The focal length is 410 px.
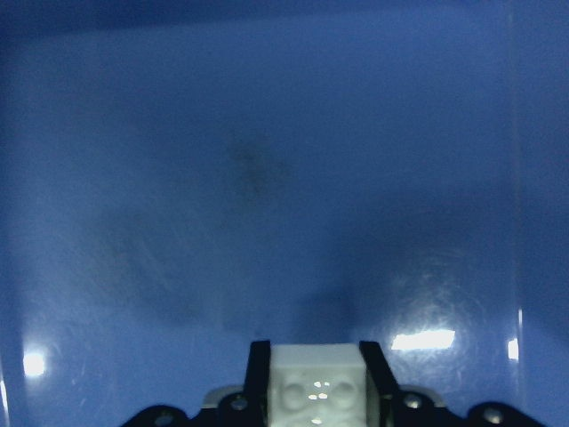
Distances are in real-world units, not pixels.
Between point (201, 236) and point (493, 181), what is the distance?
12.1 cm

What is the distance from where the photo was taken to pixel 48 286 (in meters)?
0.169

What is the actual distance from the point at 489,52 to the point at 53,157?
17.8 cm

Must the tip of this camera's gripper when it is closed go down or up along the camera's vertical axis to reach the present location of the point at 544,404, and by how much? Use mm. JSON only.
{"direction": "down", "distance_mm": 21}

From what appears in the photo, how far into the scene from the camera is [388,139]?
0.540ft

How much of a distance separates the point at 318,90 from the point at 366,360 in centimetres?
10.3

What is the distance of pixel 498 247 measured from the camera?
0.553ft

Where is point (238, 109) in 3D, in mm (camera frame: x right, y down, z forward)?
(-20, -41, 164)

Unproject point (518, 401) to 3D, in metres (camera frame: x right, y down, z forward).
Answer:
(0.098, 0.080, 0.174)

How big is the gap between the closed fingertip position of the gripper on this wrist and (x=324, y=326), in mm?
15

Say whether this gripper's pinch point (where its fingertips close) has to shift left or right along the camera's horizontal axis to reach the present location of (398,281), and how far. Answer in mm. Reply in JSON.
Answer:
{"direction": "right", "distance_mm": 34}

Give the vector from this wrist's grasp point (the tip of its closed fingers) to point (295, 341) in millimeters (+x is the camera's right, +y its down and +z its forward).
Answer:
(-9, -5, 10)

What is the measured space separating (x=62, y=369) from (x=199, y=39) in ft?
0.481

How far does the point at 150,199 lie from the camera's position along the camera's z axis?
0.166m

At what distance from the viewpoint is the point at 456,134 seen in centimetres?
16.5

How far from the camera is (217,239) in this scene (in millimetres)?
168

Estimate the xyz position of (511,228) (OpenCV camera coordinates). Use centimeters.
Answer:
(9.1, 0.6, 16.8)

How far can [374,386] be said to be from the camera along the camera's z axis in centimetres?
12.7

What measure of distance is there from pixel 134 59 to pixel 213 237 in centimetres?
7.7

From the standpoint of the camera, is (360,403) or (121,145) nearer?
(360,403)

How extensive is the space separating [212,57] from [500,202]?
129 mm

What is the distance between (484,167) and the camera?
0.166m

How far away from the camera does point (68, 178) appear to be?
0.165 metres
